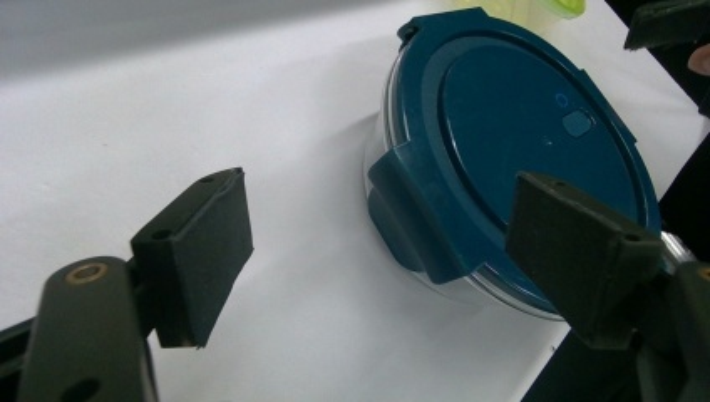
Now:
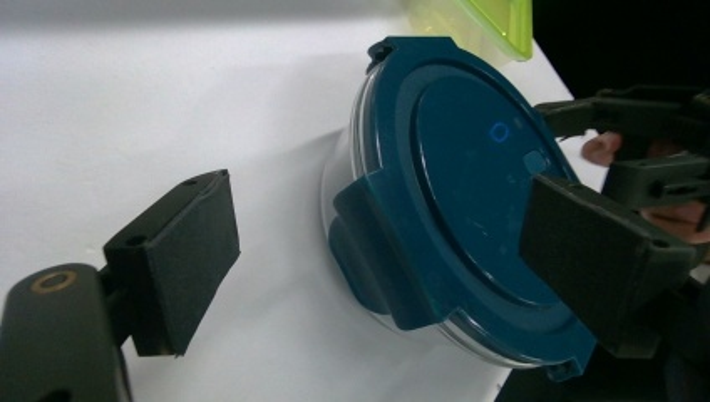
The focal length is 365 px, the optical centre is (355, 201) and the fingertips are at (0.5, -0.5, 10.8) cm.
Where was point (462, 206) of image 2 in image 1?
[493, 170]
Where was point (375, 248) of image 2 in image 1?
[409, 211]
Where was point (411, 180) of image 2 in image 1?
[438, 148]
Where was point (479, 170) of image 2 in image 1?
[511, 135]
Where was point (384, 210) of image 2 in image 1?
[412, 178]
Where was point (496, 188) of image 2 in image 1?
[529, 151]
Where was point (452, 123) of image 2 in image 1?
[483, 92]
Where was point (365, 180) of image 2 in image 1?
[394, 152]
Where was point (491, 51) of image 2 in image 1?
[539, 12]
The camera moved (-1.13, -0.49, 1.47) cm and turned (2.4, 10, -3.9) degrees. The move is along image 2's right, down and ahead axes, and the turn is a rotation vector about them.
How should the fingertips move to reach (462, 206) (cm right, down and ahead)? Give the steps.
Match in image 1: (493, 170)
Lens distortion: small
Corrected for the turn = (493, 170) rotated by (-2.4, -10, 3.9) degrees = (425, 193)
Parallax in x = 425 − 462 = -37 px
Pixels from centre = 425 − 355 = 70 px
Depth = (focal length × move right − pixels from centre × move ahead) / parallax = (365 × (-1.13) − 70 × 1.47) / (-37) = (-412.45 − 102.9) / (-37) = -515.35 / (-37) = 13.9 cm
Right of the camera = (x − centre x) × depth / focal length = (462 − 355) × 13.9 / 365 = 4.1 cm
Down from the camera = (y − centre y) × depth / focal length = (206 − 201) × 13.9 / 365 = 0.2 cm
Offset = (right, down, depth) − fingertips = (4.1, 0.2, 13.9) − (0.5, -0.5, 10.8) = (3.6, 0.7, 3.1) cm
If I closed now, would that point be between the fingertips? no
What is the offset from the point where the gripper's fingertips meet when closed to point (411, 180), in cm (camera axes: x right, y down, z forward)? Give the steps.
Match in image 1: (438, 148)
Lens distortion: small
Corrected for the turn = (438, 148) rotated by (-2.4, -10, 3.9) degrees = (375, 168)
Parallax in x = 375 − 411 = -36 px
Pixels from centre = 375 − 355 = 20 px
Depth = (focal length × move right − pixels from centre × move ahead) / parallax = (365 × (-1.13) − 20 × 1.47) / (-36) = (-412.45 − 29.4) / (-36) = -441.85 / (-36) = 12.3 cm
Right of the camera = (x − centre x) × depth / focal length = (411 − 355) × 12.3 / 365 = 1.9 cm
Down from the camera = (y − centre y) × depth / focal length = (180 − 201) × 12.3 / 365 = -0.7 cm
Offset = (right, down, depth) − fingertips = (1.9, -0.7, 12.3) − (0.5, -0.5, 10.8) = (1.4, -0.2, 1.5) cm
If I closed now, would that point be between the fingertips? maybe
